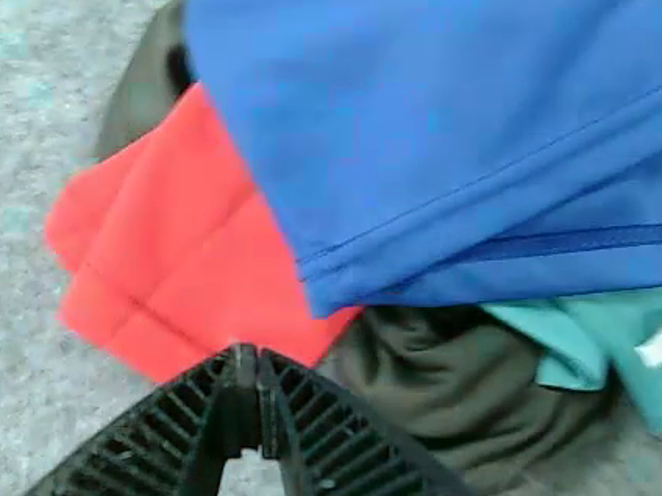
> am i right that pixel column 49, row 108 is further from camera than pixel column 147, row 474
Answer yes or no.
yes
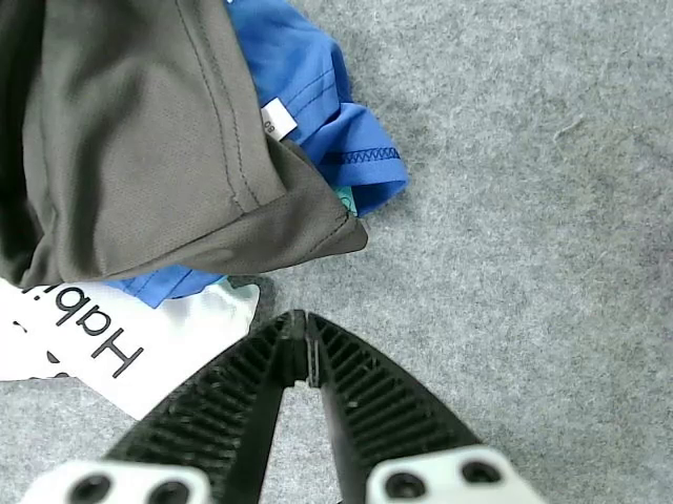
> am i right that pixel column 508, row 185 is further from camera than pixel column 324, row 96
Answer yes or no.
yes
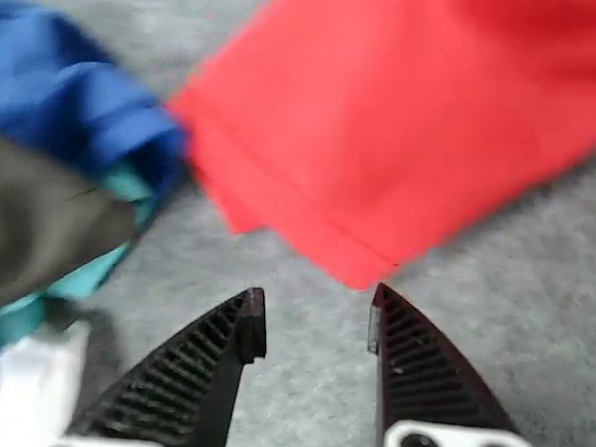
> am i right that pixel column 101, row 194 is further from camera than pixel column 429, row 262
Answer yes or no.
no
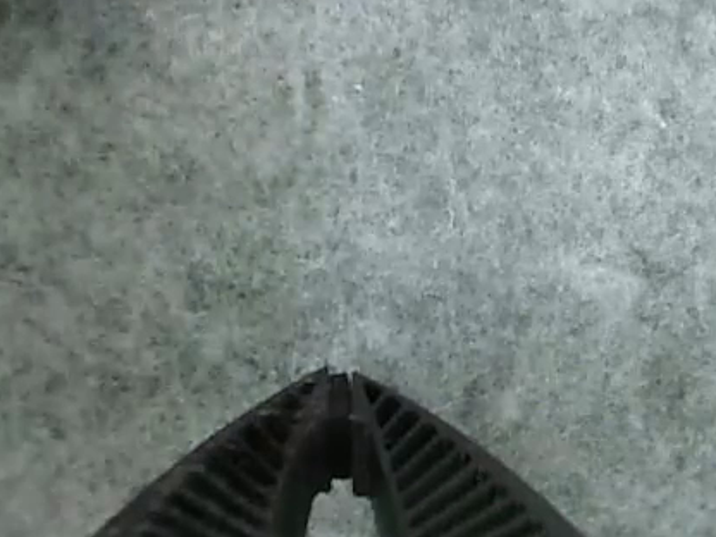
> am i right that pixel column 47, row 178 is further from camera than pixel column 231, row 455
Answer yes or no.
yes
